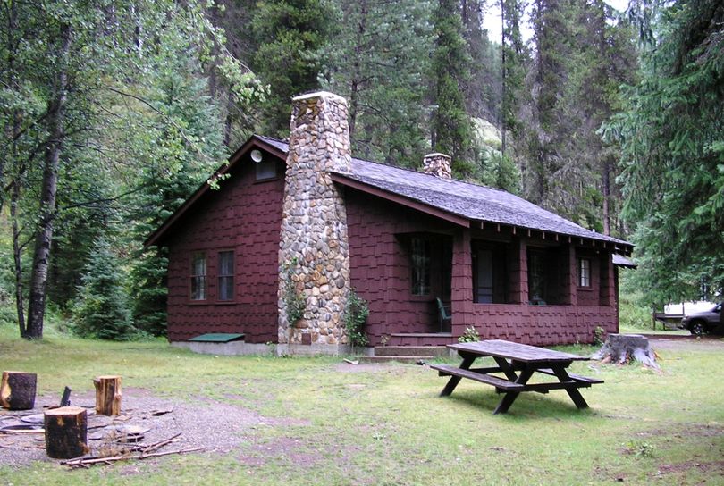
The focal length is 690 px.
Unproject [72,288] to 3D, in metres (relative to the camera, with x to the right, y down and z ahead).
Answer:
(-10.68, 1.67, 25.45)

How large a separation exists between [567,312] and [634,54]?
851 inches

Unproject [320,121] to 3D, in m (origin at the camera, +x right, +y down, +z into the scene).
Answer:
(-0.95, -2.80, 15.83)

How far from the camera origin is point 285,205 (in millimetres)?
16328

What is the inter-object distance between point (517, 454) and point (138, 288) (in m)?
18.0

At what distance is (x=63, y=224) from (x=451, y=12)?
908 inches

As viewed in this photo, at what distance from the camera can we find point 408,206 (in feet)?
46.9

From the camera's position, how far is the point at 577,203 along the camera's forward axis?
112 ft

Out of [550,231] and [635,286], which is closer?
[550,231]

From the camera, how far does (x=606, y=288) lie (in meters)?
20.0

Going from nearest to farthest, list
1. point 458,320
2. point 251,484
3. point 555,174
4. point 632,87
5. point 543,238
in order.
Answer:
point 251,484 < point 632,87 < point 458,320 < point 543,238 < point 555,174

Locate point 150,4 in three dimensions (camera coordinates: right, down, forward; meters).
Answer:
(-3.75, -4.24, 12.23)

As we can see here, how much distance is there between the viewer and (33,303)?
15570mm

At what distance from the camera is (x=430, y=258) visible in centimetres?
1611

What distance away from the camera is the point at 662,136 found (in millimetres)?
7211

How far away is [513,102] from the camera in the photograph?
37.2 m

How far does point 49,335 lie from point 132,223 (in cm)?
631

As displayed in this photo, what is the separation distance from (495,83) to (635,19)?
140 feet

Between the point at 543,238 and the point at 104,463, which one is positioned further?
the point at 543,238

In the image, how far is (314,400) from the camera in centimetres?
919

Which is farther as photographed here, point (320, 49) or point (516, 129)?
point (516, 129)

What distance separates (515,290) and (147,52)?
9.82 m

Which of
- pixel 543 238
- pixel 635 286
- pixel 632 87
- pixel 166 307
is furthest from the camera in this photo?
pixel 635 286
